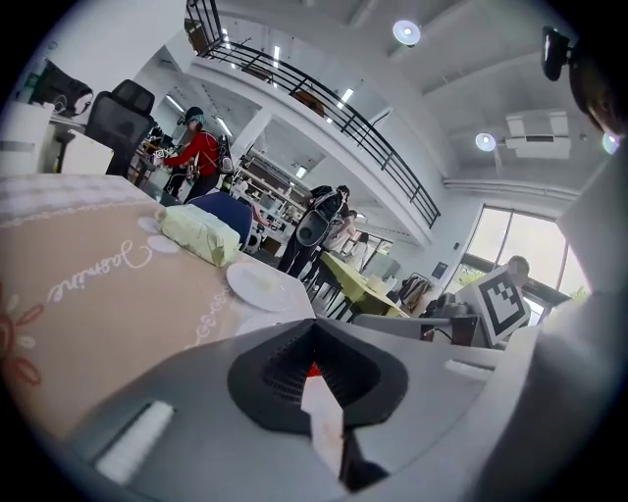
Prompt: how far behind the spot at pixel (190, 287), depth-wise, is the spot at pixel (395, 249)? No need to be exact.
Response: 4.3 m.

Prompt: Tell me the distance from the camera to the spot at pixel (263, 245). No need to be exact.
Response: 3.1 m.

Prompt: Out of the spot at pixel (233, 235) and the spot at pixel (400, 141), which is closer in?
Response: The spot at pixel (233, 235).

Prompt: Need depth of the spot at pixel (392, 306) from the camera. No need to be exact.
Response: 1.4 m.

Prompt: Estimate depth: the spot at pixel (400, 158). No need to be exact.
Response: 3.1 m.

